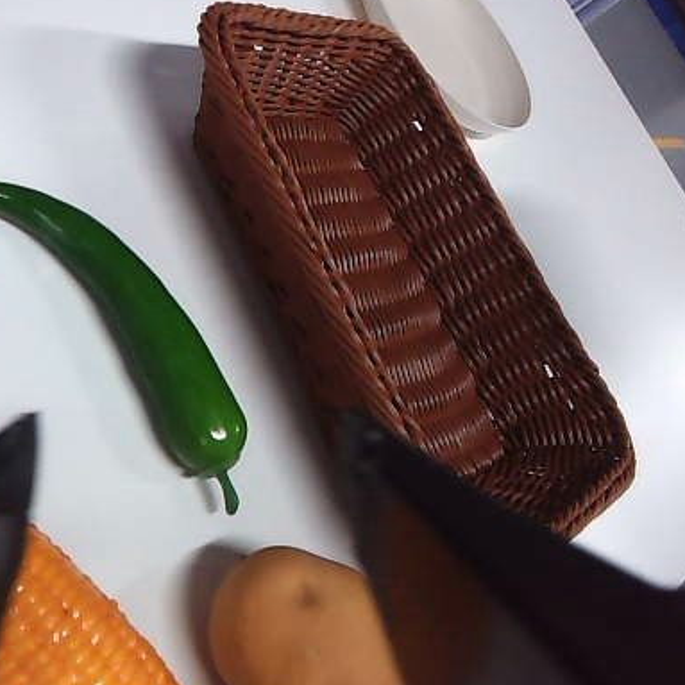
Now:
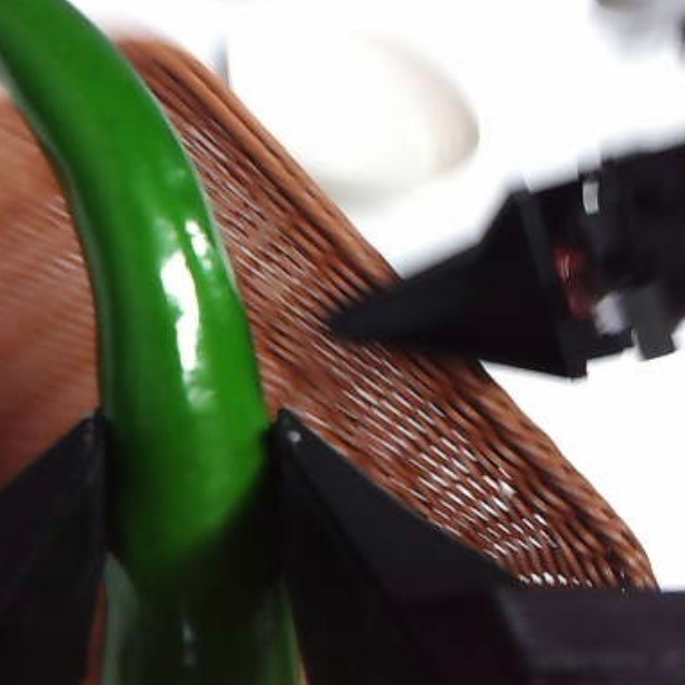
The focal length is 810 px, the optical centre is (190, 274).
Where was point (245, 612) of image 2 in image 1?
moved
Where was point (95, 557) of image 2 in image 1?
on the gripper
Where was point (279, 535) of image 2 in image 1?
on the gripper
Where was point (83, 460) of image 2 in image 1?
on the gripper
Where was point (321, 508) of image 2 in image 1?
on the gripper
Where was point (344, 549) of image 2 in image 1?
on the gripper
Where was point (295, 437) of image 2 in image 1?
on the gripper
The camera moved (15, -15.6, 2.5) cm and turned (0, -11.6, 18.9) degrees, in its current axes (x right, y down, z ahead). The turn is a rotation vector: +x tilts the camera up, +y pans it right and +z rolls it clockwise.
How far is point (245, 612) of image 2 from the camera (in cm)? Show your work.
In image 1: it moved, so can't triangulate
Depth: about 11.3 cm
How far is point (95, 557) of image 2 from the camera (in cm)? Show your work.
In image 1: it moves with the camera, so can't triangulate
Depth: about 11.5 cm
